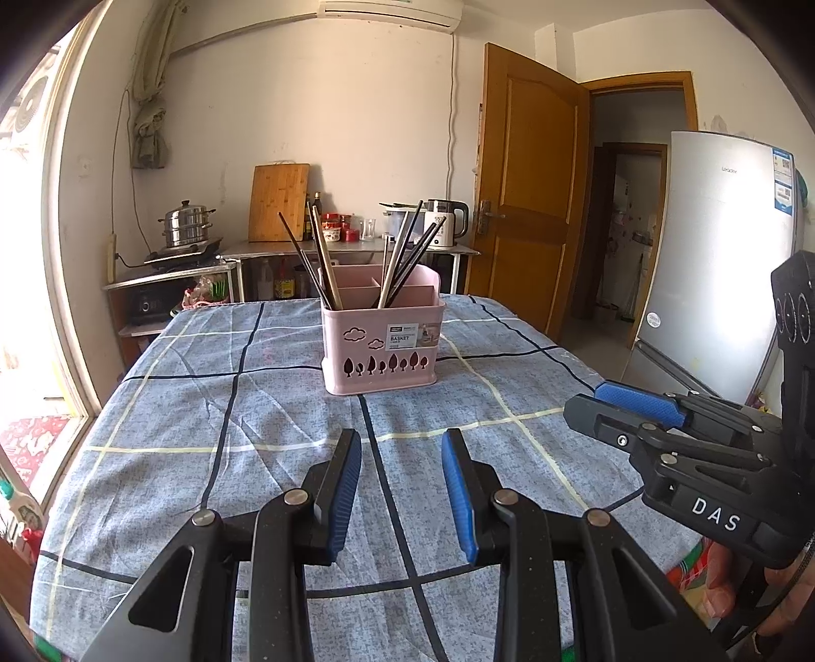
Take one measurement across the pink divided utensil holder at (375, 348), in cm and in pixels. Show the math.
Physical size ~ 14.1 cm
Opposite edges: (323, 329), (440, 329)
Apparent size = 440 - 323 = 117 px
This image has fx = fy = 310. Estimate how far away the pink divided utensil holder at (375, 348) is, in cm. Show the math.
Distance = focal length * physical size / apparent size = 310 * 14.1 / 117 = 37.4 cm
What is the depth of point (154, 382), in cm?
34.7
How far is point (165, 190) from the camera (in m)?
1.185
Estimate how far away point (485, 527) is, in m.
0.069
